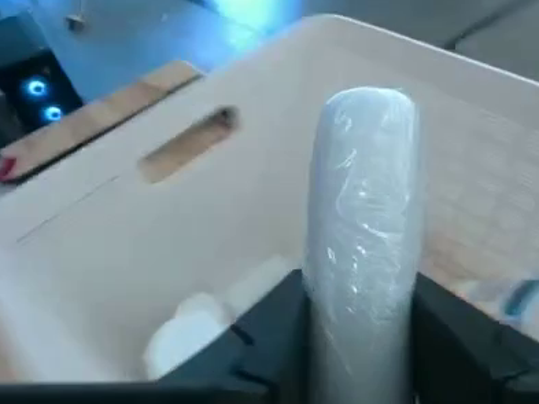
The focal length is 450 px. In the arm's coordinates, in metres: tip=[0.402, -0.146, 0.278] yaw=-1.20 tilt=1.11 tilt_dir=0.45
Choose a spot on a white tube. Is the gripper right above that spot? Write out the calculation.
White tube: at (360, 220)
Going straight down, the gripper lands at: (364, 294)
Error right in the image: about 0.001 m
Error up in the image: about 0.000 m
Image right, in the arm's axes = (cos(yaw), sin(yaw)) = (cos(-1.20), sin(-1.20)) = (0.362, -0.932)
Image up, in the arm's axes = (-sin(yaw), cos(yaw)) = (0.932, 0.362)
Move = error right * image right + error up * image up = 0.001 * (0.362, -0.932) + 0.000 * (0.932, 0.362) = (0.000, -0.001) m
Target = tip + move = (0.402, -0.146) + (0.000, -0.001) = (0.402, -0.147) m
Distance to move = sqrt(0.000^2 + (-0.001)^2) = 0.001 m
Lined up (within 0.02 m)? 0.001 < 0.02, so yes
